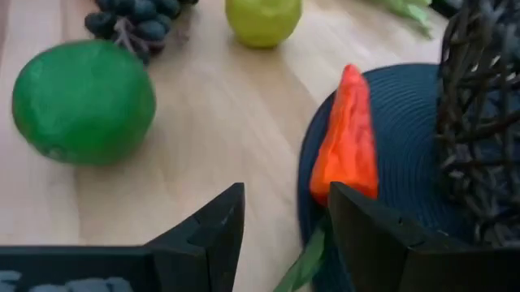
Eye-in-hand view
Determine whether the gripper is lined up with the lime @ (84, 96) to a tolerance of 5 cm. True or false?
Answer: false
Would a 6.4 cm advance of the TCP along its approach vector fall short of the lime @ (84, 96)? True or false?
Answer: false
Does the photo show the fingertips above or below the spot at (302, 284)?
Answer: above
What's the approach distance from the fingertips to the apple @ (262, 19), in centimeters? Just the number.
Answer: 16.5
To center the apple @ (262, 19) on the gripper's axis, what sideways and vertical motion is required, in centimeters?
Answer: left by 0.9 / up by 8.1
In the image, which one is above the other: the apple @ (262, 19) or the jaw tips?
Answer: the apple @ (262, 19)
